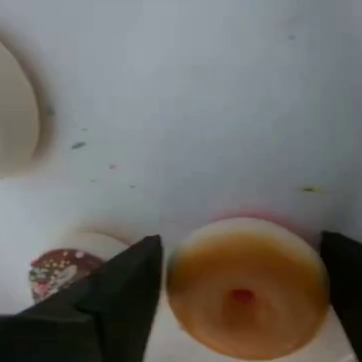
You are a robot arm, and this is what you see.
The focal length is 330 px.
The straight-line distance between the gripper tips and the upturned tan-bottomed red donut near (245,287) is 20mm.
